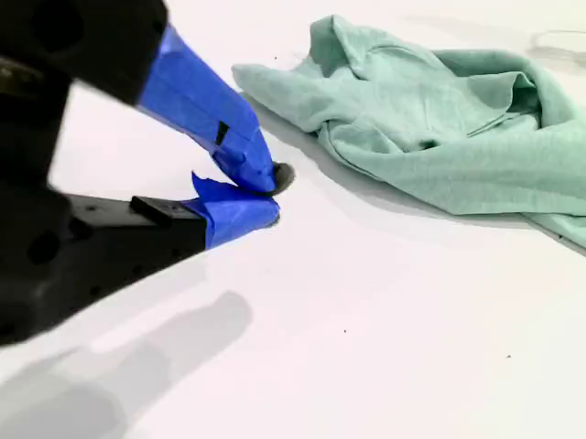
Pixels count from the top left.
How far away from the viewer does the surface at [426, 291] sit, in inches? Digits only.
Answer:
6.2
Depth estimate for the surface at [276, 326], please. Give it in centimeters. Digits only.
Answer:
14.5
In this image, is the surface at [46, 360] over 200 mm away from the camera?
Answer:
no
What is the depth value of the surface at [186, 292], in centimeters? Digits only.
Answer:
15.5
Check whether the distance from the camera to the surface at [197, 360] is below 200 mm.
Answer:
yes
